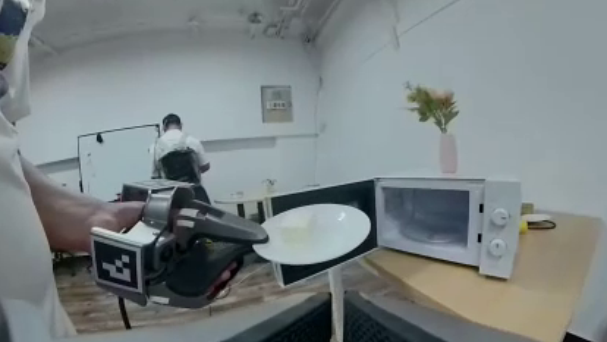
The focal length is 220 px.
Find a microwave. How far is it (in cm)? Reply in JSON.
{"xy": [456, 219], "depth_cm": 57.9}
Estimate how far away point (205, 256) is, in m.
0.223
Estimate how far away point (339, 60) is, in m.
2.692
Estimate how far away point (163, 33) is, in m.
2.254
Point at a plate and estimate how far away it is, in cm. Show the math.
Pixel: (305, 235)
Opposite edges: (269, 241), (370, 224)
Span in the image = √((370 − 269)² + (241 − 224)²) = 102 px
Physical span ≈ 12.7 cm
Distance from the camera = focal length × physical span ÷ span in the image = 220 × 12.7 ÷ 102 = 27.4 cm
